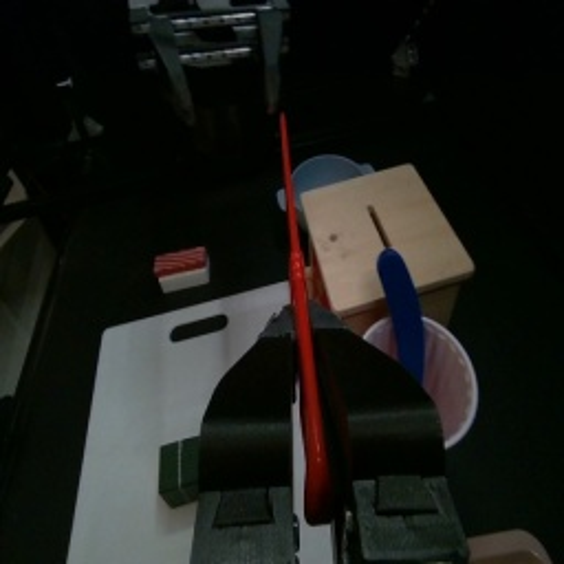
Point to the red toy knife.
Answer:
(294, 265)

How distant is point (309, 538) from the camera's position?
31.1cm

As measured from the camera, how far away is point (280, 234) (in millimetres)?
529
